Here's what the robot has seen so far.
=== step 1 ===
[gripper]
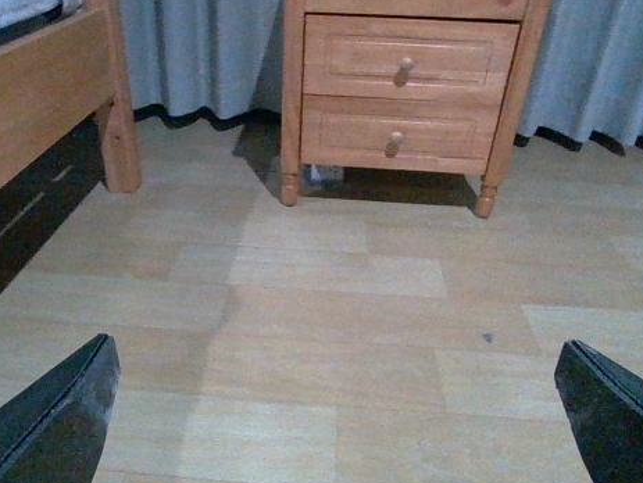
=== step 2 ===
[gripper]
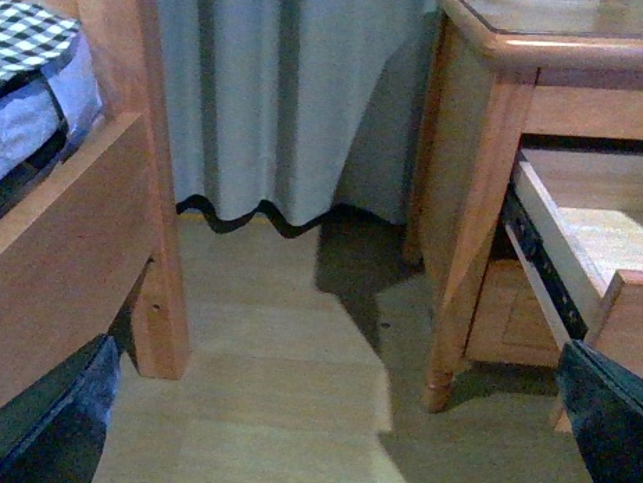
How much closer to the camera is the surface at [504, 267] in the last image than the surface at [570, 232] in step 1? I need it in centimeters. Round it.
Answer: 54
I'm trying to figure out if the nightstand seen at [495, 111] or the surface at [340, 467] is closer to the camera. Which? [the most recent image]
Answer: nightstand seen at [495, 111]
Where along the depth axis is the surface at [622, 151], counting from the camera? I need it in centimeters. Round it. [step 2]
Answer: 53
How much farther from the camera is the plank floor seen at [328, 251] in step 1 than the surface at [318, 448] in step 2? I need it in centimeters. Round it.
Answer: 37
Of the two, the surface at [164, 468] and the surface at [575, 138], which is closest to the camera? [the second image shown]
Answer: surface at [575, 138]
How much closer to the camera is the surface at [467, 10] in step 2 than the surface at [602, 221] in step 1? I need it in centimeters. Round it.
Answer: 62
